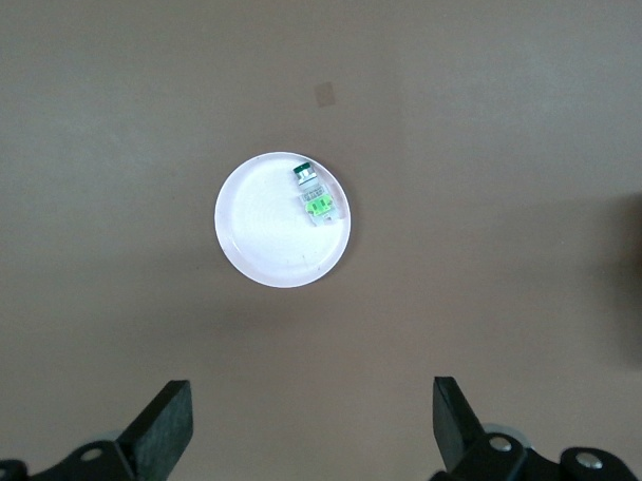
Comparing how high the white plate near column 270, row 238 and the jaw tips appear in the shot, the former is higher.
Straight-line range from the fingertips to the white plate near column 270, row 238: 41.9 centimetres.
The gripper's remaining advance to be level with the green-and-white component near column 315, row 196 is 37.6 centimetres.
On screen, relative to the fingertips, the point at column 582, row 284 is higher.
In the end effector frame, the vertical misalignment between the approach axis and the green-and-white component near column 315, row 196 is 7.6 centimetres up.
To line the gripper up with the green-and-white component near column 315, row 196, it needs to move 2.4 centimetres left.
